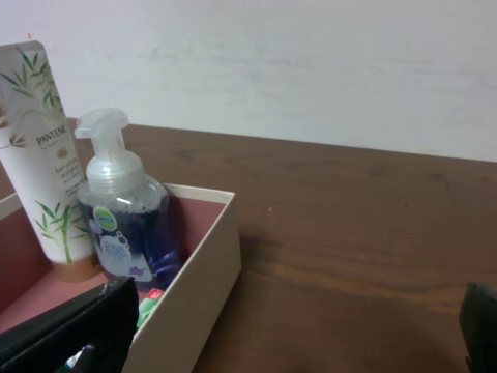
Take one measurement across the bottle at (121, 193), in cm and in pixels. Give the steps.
Actual span ≈ 15.3 cm
Opposite edges: (94, 109), (152, 287)
Span in the image = √((152 − 94)² + (287 − 109)²) = 187 px
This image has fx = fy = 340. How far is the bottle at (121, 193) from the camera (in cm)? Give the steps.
Depth = focal length × actual span ÷ span in the image = 340 × 15.3 ÷ 187 = 27.8 cm
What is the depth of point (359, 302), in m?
0.311
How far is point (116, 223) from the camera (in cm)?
26.1
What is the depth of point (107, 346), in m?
0.083
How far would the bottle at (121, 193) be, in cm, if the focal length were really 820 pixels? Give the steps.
Depth = focal length × actual span ÷ span in the image = 820 × 15.3 ÷ 187 = 67.1 cm
